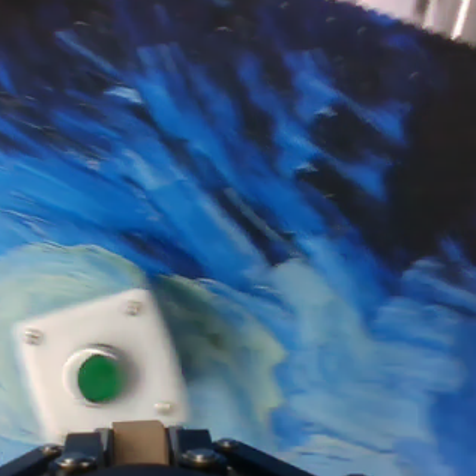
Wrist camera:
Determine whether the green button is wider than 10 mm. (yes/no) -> Yes
